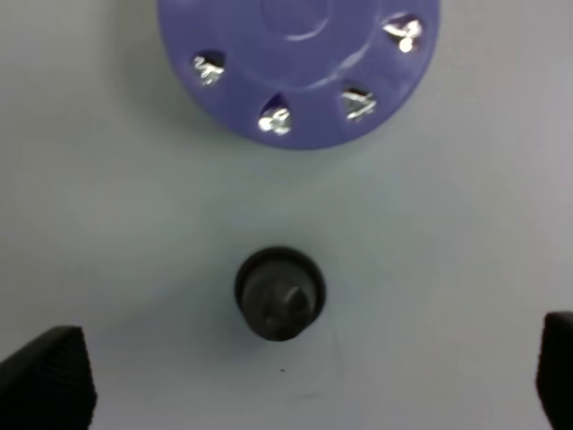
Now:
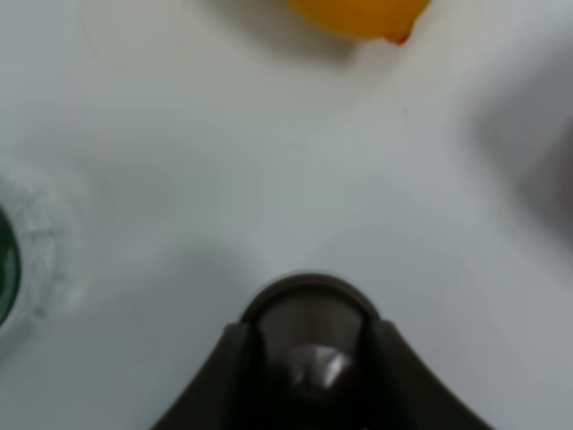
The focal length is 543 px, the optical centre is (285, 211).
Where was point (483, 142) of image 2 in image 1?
out of view
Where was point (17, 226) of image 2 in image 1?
out of view
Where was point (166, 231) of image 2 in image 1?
out of view
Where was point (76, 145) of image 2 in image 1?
out of view
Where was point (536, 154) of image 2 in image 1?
out of view
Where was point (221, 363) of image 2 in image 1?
on the gripper
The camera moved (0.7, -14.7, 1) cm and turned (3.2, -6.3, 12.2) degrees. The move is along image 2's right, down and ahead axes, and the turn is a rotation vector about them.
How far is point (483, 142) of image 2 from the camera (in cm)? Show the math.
Same point in image 1: out of view, so can't triangulate
Estimated depth ~ 17.2 cm
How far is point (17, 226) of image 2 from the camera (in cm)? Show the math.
Same point in image 1: out of view, so can't triangulate
Estimated depth ~ 18.0 cm
